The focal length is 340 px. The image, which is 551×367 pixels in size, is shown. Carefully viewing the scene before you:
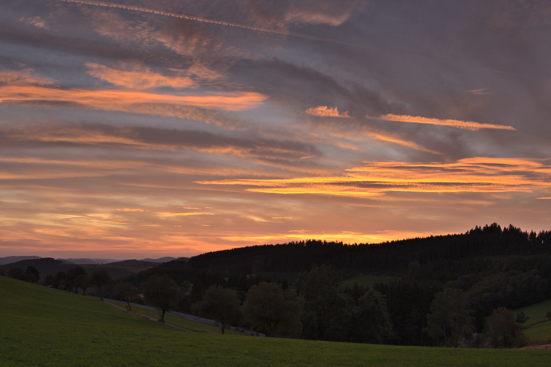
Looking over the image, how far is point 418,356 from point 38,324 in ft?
142

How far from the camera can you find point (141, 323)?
78.9 meters

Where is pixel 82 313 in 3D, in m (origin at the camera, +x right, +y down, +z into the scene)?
(-39.94, 27.04, 70.94)

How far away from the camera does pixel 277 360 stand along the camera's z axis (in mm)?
28266

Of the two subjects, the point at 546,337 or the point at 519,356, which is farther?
the point at 546,337

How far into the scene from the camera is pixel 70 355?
24.3m

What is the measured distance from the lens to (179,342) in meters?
34.9

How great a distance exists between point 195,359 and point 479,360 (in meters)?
25.0

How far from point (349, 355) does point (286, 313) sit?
42255 millimetres

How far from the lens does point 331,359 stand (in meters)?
29.6

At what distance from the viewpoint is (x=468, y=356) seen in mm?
32719

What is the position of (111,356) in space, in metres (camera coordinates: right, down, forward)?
(-11.90, 12.57, 24.88)

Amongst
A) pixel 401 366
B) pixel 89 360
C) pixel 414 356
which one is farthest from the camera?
pixel 414 356

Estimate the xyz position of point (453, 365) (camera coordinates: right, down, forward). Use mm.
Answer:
(14829, 15169, 28500)

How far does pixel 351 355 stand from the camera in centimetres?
3231

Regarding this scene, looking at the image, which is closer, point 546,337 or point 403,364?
point 403,364

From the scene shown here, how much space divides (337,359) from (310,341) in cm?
1538

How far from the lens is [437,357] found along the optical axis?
105 ft

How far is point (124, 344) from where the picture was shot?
3108cm

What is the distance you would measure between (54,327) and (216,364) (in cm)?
2712

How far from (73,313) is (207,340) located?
44879 mm

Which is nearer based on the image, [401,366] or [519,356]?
[401,366]

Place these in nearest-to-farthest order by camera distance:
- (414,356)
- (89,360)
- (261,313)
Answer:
(89,360), (414,356), (261,313)
